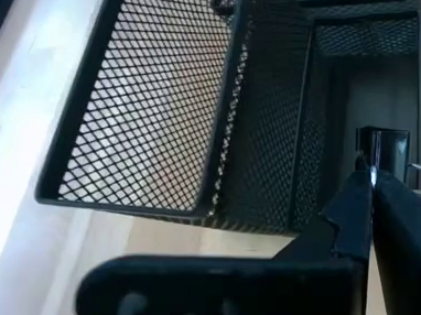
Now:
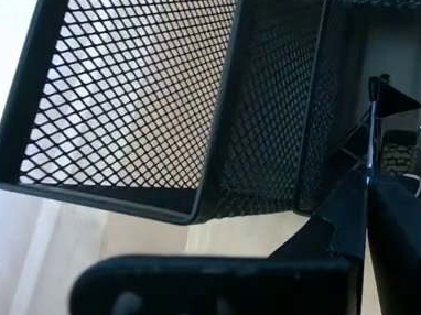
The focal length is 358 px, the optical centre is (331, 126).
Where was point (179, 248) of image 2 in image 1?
hidden
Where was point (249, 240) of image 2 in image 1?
hidden
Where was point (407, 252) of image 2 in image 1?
on the gripper
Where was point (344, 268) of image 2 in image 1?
on the gripper
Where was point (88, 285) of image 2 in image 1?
on the gripper
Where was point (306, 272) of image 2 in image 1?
on the gripper
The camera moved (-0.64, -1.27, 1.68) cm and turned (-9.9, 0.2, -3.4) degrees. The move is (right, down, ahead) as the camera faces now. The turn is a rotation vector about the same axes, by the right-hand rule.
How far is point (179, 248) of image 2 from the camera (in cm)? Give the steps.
Match in image 1: hidden, so can't triangulate
Depth by eye ~ 17.5 cm
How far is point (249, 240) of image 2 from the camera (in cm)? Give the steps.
Match in image 1: hidden, so can't triangulate
Depth by eye ~ 16.9 cm
